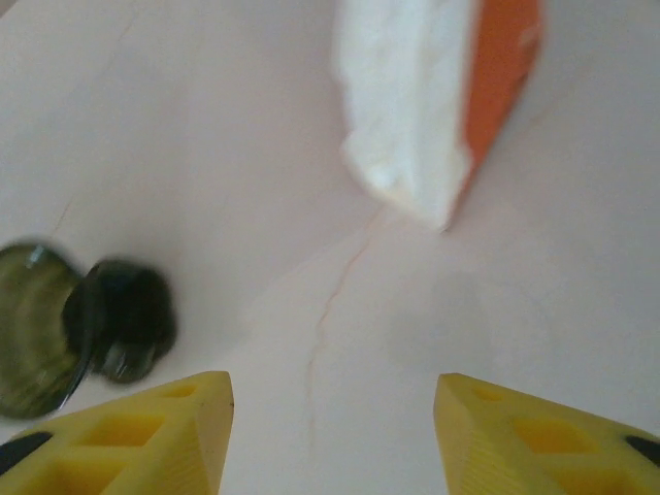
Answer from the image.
depth of pixel x=195, y=145
309 mm
I'm trying to figure out if pixel x=200, y=432 or pixel x=561, y=378 is closer to the camera. Which?
pixel x=200, y=432
Depth to pixel x=237, y=333, please.
281 mm
Which one is closer up, pixel x=101, y=233 or pixel x=455, y=327?
pixel x=455, y=327
